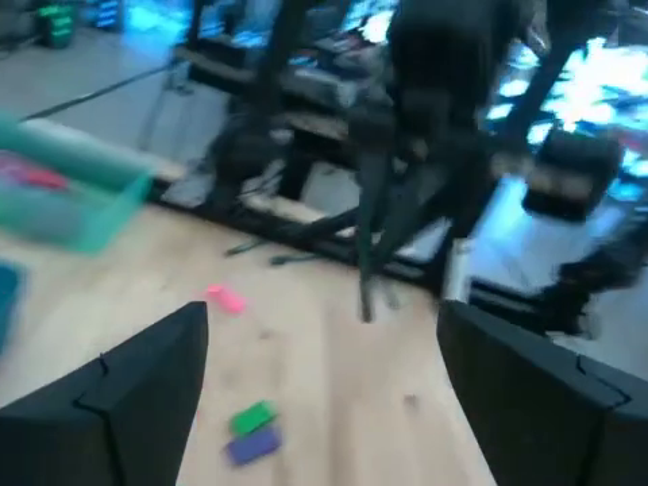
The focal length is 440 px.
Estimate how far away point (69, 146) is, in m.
0.639
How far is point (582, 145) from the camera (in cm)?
20.6
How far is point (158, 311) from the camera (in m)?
0.474
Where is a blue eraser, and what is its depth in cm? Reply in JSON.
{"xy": [258, 444], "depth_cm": 36.6}
